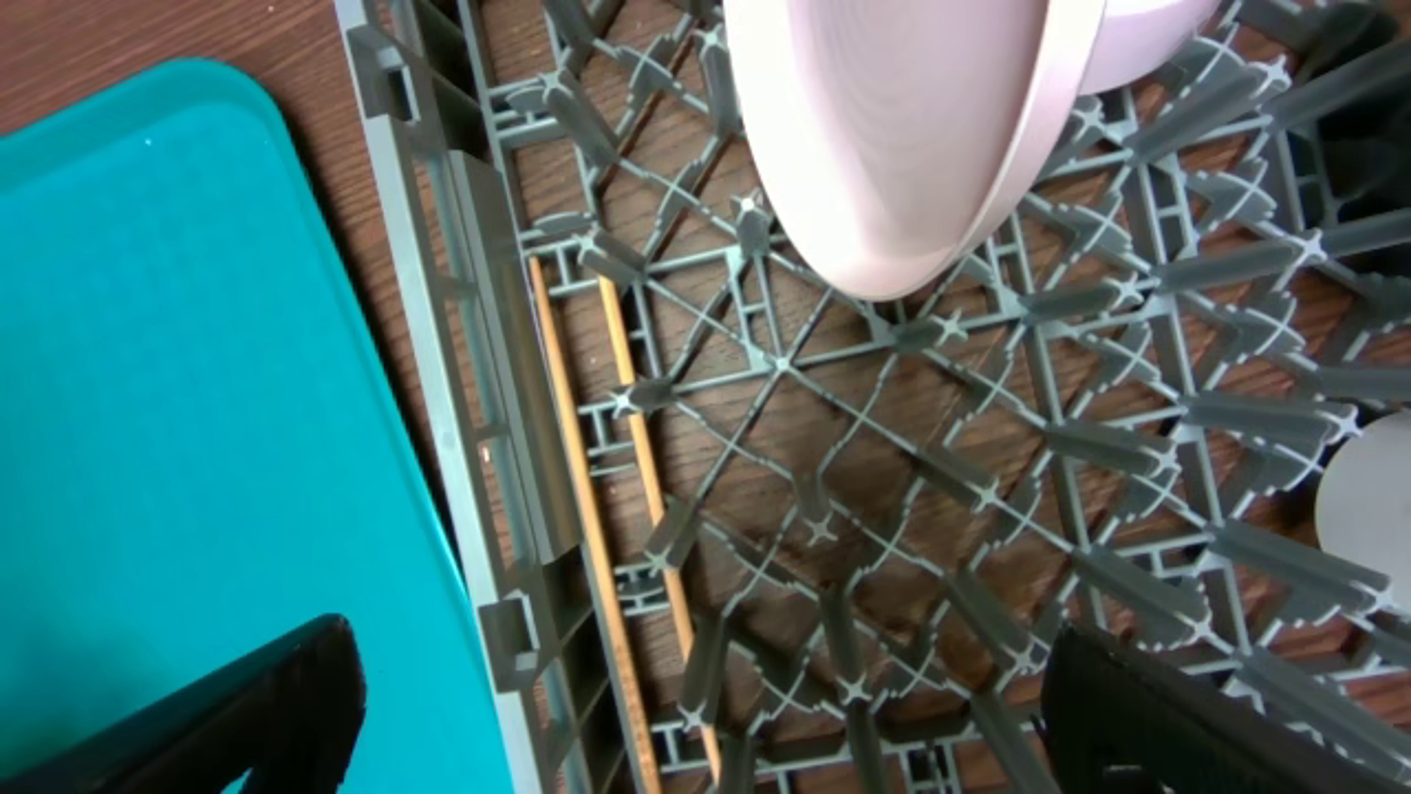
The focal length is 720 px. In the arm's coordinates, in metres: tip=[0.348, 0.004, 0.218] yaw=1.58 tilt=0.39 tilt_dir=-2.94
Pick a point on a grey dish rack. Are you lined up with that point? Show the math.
Grey dish rack: pixel (442, 179)
Where the gripper would land: (741, 451)
Error right in the picture ≈ -0.107 m
Error up in the picture ≈ 0.105 m
Picture right, in the arm's axes = (cos(yaw), sin(yaw)) = (cos(1.58), sin(1.58)) = (-0.009, 1.000)
Picture up, in the arm's axes = (-sin(yaw), cos(yaw)) = (-1.000, -0.009)
Move = error right × picture right + error up × picture up = -0.107 × (-0.009, 1.000) + 0.105 × (-1.000, -0.009) = (-0.104, -0.108) m
Target = tip + move = (0.348, 0.004) + (-0.104, -0.108) = (0.244, -0.104) m
Distance to move = √((-0.104)² + (-0.108)²) = 0.150 m
Lined up (within 0.02 m)? 0.150 ≥ 0.02, so no
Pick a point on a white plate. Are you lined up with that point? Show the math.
White plate: pixel (927, 111)
Where the gripper would land: (741, 451)
Error right in the picture ≈ 0.052 m
Error up in the picture ≈ 0.105 m
Picture right, in the arm's axes = (cos(yaw), sin(yaw)) = (cos(1.58), sin(1.58)) = (-0.009, 1.000)
Picture up, in the arm's axes = (-sin(yaw), cos(yaw)) = (-1.000, -0.009)
Move = error right × picture right + error up × picture up = 0.052 × (-0.009, 1.000) + 0.105 × (-1.000, -0.009) = (-0.105, 0.051) m
Target = tip + move = (0.348, 0.004) + (-0.105, 0.051) = (0.243, 0.055) m
Distance to move = √((-0.105)² + 0.051²) = 0.117 m
Lined up (within 0.02 m)? 0.117 ≥ 0.02, so no
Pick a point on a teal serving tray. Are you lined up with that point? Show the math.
Teal serving tray: pixel (199, 398)
Where the gripper would land: (741, 451)
Error right in the picture ≈ -0.263 m
Error up in the picture ≈ 0.020 m
Picture right, in the arm's axes = (cos(yaw), sin(yaw)) = (cos(1.58), sin(1.58)) = (-0.009, 1.000)
Picture up, in the arm's axes = (-sin(yaw), cos(yaw)) = (-1.000, -0.009)
Move = error right × picture right + error up × picture up = -0.263 × (-0.009, 1.000) + 0.020 × (-1.000, -0.009) = (-0.018, -0.263) m
Target = tip + move = (0.348, 0.004) + (-0.018, -0.263) = (0.330, -0.259) m
Distance to move = √((-0.018)² + (-0.263)²) = 0.264 m
Lined up (within 0.02 m)? 0.264 ≥ 0.02, so no
